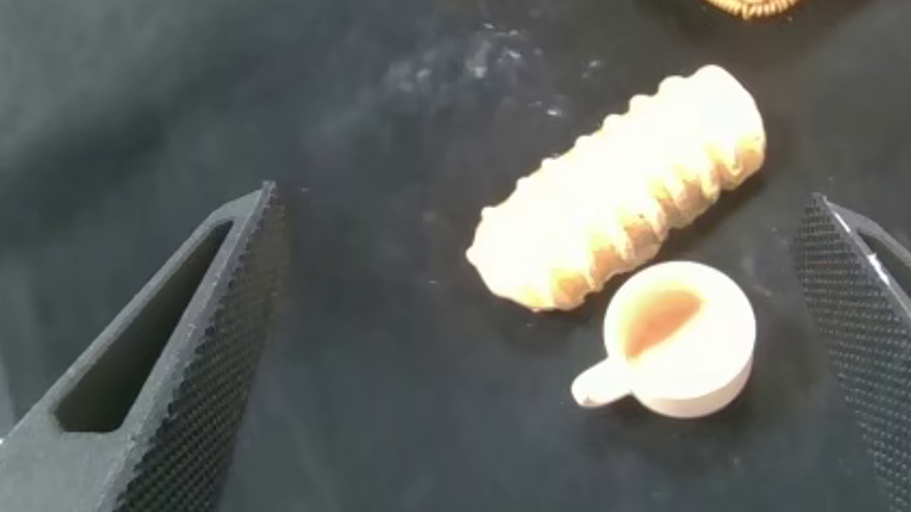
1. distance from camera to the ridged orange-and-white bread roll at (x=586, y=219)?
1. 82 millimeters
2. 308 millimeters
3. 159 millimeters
2
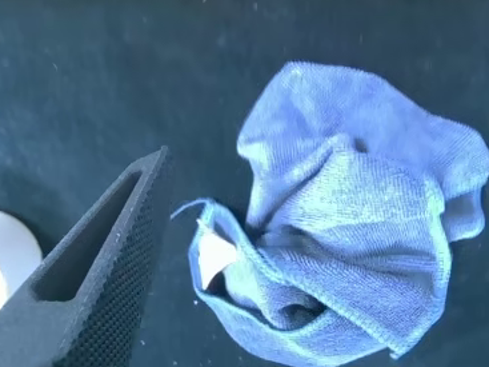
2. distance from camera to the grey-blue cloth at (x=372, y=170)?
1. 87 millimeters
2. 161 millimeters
2
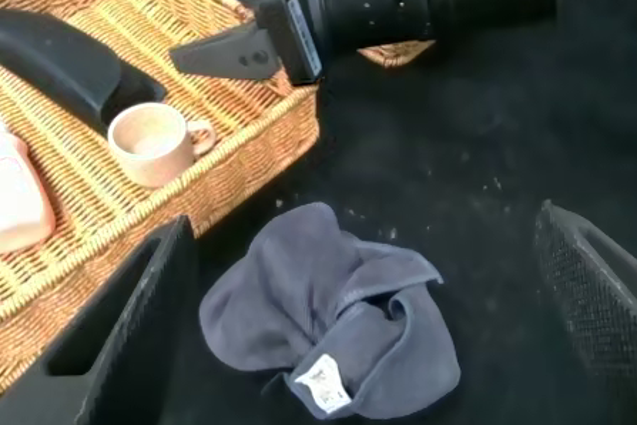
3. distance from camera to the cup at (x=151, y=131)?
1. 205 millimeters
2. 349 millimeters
2
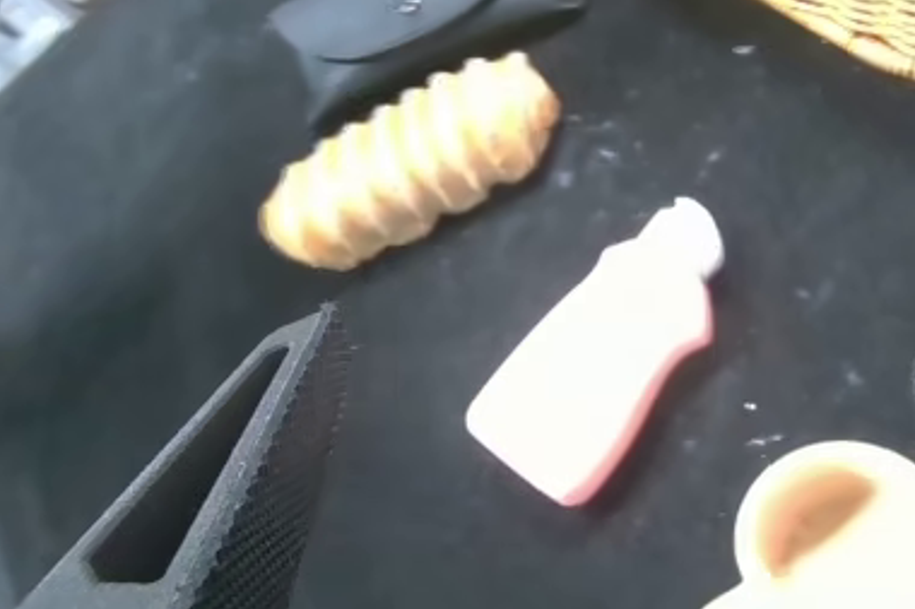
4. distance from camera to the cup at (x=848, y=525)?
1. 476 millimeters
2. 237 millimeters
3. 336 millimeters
2
